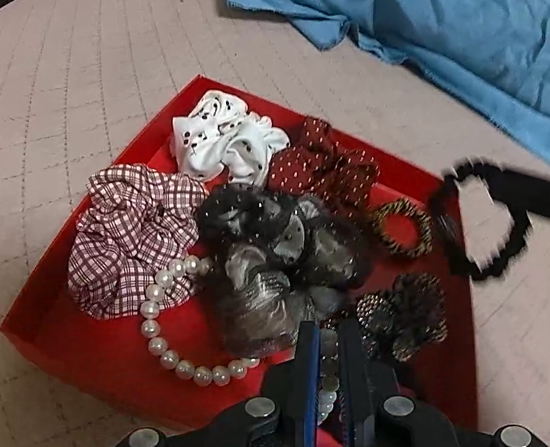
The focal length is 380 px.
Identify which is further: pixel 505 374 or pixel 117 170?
pixel 505 374

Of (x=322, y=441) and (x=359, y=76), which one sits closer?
(x=322, y=441)

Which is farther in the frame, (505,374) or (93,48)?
(93,48)

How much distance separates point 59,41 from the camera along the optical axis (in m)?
0.34

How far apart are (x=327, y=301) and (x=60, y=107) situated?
272mm

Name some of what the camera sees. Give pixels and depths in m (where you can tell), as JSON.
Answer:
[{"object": "red tray", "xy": [101, 350], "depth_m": 0.168}, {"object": "pearl bracelet", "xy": [162, 314]}]

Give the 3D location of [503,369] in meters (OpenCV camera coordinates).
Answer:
(0.168, 0.110, 0.227)

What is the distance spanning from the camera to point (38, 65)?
0.31 m

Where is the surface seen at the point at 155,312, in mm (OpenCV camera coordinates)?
(-60, 43, 177)

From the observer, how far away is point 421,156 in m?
0.37

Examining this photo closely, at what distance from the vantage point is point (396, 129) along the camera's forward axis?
1.270ft

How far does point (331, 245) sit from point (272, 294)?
0.04 metres

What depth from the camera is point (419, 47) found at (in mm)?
510

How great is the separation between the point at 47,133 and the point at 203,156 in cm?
14.3

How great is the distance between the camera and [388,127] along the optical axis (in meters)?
0.38

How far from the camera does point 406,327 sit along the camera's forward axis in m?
0.17

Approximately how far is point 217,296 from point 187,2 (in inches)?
18.02

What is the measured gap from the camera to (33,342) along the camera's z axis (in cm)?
15.5
